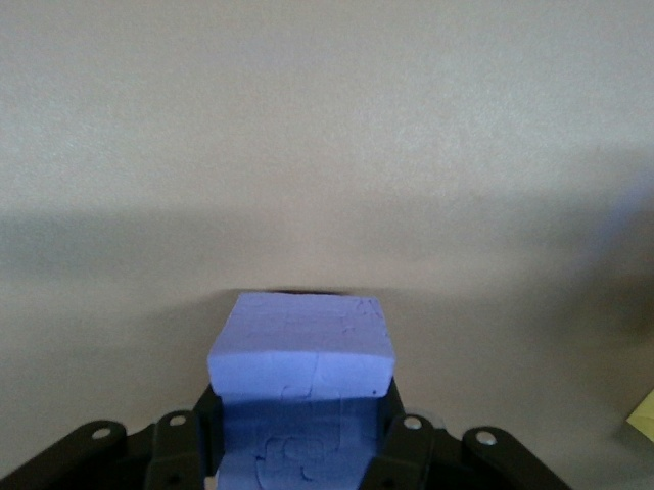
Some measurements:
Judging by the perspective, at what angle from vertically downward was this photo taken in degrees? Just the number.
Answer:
11
